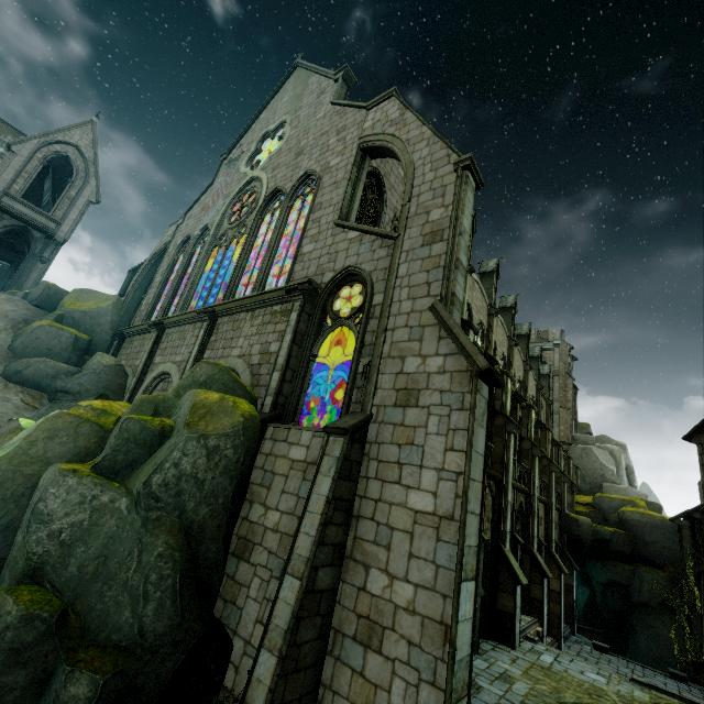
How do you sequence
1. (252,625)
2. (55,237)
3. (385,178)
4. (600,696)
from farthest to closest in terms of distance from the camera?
(55,237) → (385,178) → (600,696) → (252,625)

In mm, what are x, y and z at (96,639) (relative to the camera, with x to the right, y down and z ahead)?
(-4311, 4849, 5934)

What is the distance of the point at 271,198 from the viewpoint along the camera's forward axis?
17984mm

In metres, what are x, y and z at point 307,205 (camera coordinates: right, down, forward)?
(-3.53, -11.62, 27.86)

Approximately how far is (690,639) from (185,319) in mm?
38998

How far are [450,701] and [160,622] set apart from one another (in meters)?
5.02

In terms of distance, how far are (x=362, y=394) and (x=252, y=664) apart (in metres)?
5.74

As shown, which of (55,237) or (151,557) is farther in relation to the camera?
(55,237)

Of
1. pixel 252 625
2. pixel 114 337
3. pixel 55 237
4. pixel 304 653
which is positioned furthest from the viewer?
pixel 55 237

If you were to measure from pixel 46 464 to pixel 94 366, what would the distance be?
1052cm

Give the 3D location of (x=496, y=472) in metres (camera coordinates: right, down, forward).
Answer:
(7.18, 5.98, 17.47)

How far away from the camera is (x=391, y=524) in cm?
726

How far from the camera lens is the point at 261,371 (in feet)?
39.0

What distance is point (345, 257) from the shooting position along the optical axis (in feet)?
39.7

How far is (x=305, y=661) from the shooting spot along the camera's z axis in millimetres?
6531

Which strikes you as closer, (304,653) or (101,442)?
(304,653)

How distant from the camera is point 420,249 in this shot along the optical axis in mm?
9977

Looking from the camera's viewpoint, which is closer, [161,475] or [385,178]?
[161,475]

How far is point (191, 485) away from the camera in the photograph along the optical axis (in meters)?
7.36

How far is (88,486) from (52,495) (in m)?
0.61

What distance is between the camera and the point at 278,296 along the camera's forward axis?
12.7 meters

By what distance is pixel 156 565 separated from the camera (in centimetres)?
652

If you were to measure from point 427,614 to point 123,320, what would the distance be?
26458 mm
